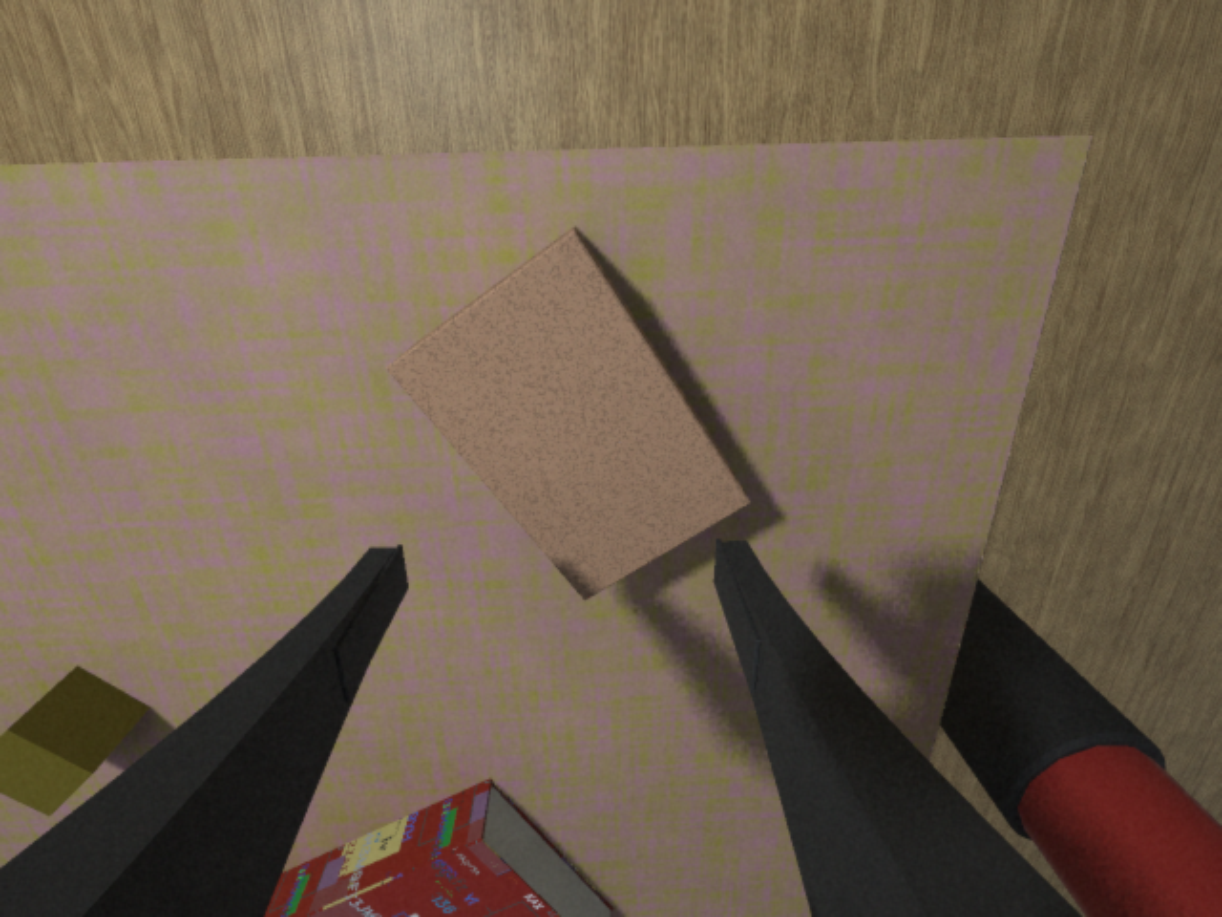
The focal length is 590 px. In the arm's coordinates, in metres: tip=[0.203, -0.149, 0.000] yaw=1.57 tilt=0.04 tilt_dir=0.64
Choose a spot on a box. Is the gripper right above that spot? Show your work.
Box: pixel (571, 419)
Where the gripper would land: (566, 467)
Gap right in the image: about 0.003 m
Gap up in the image: about 0.018 m
Image right, in the arm's axes = (cos(yaw), sin(yaw)) = (cos(1.57), sin(1.57)) = (0.001, 1.000)
Image up, in the arm's axes = (-sin(yaw), cos(yaw)) = (-1.000, 0.001)
Move = gap right * image right + gap up * image up = 0.003 * (0.001, 1.000) + 0.018 * (-1.000, 0.001) = (-0.018, 0.003) m
New position = tip + move = (0.203, -0.149) + (-0.018, 0.003) = (0.185, -0.146) m
Length of the move = sqrt((-0.018)^2 + 0.003^2) = 0.018 m
Lined up (within 0.02 m)? 0.018 < 0.02, so yes
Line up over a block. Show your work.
Block: pixel (63, 740)
Where the gripper would land: (566, 467)
Gap right in the image: about -0.229 m
Gap up in the image: about -0.135 m
Image right, in the arm's axes = (cos(yaw), sin(yaw)) = (cos(1.57), sin(1.57)) = (0.001, 1.000)
Image up, in the arm's axes = (-sin(yaw), cos(yaw)) = (-1.000, 0.001)
Move = gap right * image right + gap up * image up = -0.229 * (0.001, 1.000) + (-0.135) * (-1.000, 0.001) = (0.135, -0.229) m
New position = tip + move = (0.203, -0.149) + (0.135, -0.229) = (0.338, -0.378) m
Length of the move = sqrt(0.135^2 + (-0.229)^2) = 0.266 m
Lined up before moving (within 0.02 m)? 0.266 >= 0.02, so no
